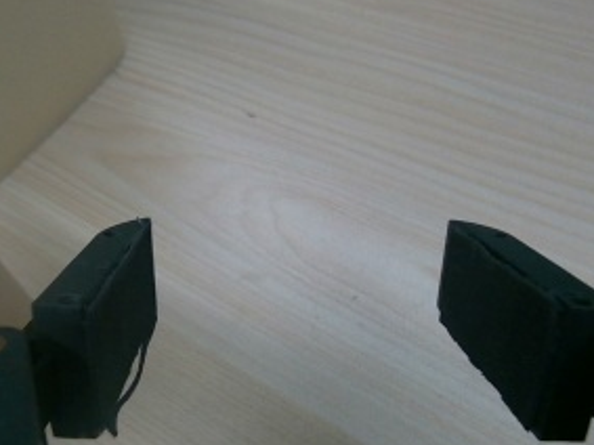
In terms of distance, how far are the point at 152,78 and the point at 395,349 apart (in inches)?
7.28

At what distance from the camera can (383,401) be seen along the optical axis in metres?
0.156

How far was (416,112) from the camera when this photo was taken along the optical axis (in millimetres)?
229

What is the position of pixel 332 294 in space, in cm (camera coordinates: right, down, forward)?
(1.3, 2.8, 17.6)

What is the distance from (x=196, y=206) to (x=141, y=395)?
80 mm

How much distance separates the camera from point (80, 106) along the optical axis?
0.231m

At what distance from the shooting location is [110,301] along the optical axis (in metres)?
0.073

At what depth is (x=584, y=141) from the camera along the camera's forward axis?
0.220 m

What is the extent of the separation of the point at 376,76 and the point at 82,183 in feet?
0.517

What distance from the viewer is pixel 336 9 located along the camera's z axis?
275mm

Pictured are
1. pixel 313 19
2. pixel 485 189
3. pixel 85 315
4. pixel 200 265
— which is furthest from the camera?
pixel 313 19

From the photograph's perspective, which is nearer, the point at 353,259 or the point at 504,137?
the point at 353,259

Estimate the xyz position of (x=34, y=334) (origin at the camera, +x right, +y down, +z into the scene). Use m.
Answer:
(-0.039, 0.017, 0.065)

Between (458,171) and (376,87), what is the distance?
2.48 inches

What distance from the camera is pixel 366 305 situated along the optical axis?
0.174 meters

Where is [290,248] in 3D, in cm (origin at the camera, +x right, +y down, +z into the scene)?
(-0.3, 1.1, 18.7)

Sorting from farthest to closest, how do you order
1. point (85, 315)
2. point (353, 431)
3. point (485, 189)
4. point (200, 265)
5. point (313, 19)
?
point (313, 19)
point (485, 189)
point (200, 265)
point (353, 431)
point (85, 315)

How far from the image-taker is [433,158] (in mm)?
213

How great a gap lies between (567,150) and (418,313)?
0.111m

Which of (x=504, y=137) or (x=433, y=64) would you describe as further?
(x=433, y=64)

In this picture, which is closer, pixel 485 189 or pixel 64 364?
pixel 64 364

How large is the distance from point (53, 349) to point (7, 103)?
6.76 inches

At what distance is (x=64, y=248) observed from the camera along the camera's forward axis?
0.185 metres
